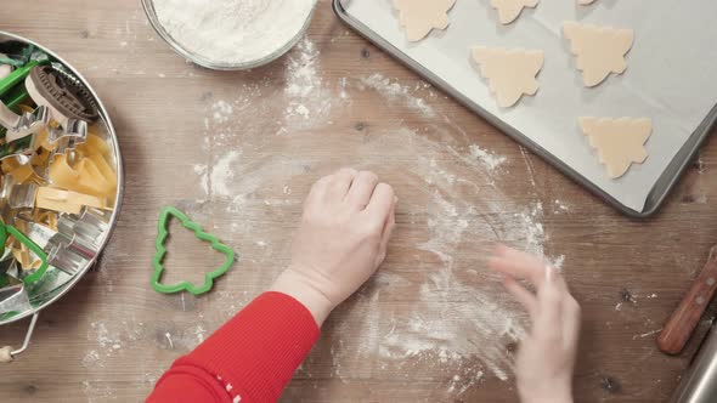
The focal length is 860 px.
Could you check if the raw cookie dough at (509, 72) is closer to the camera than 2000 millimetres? Yes.
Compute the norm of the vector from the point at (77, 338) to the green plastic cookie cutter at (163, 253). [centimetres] Roughly 12.0 centimetres.
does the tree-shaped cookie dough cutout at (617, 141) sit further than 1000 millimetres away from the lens No.
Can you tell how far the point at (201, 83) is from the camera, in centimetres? Roughly 86.4 centimetres.
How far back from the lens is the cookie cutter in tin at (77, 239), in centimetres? Roughly 81.9 centimetres.
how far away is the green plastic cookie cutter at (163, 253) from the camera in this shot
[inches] Roughly 33.5 inches.
